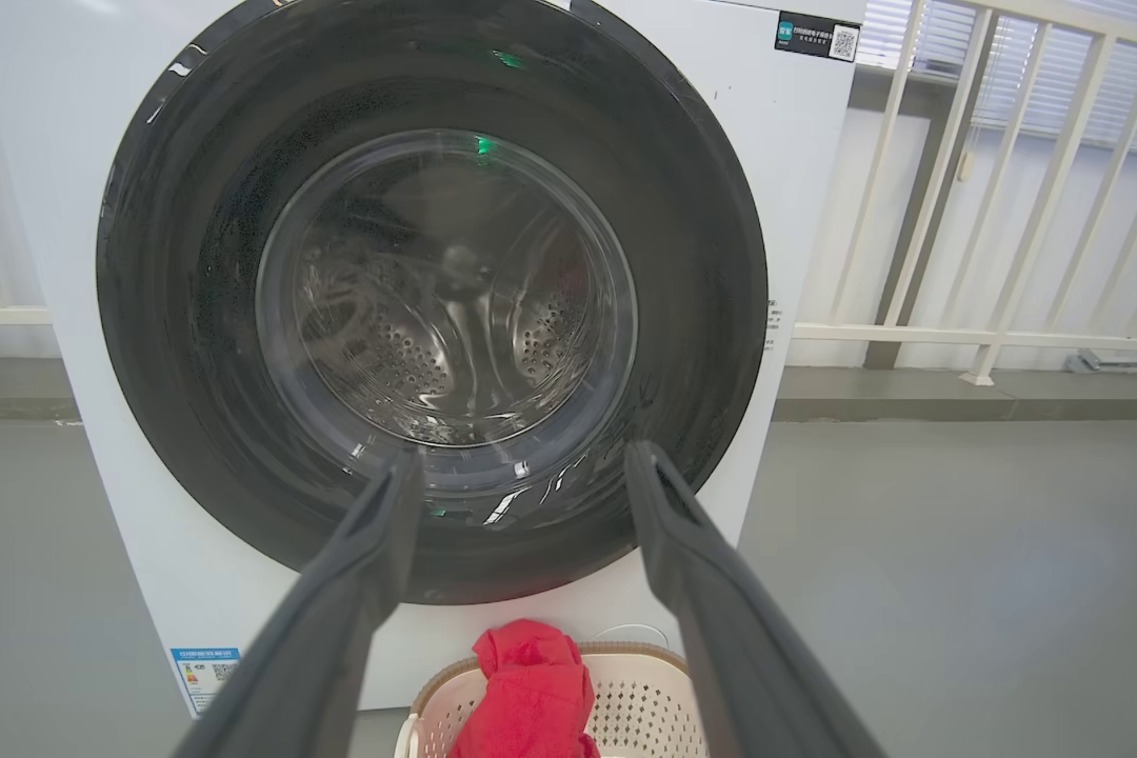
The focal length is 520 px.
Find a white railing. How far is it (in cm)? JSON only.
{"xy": [5, 317], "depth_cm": 98.7}
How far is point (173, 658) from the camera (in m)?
0.460
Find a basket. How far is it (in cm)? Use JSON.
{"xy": [646, 714], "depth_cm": 50.0}
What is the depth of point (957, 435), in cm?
127.6
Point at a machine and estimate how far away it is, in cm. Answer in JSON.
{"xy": [421, 222], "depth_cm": 37.0}
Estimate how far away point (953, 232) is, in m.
1.241
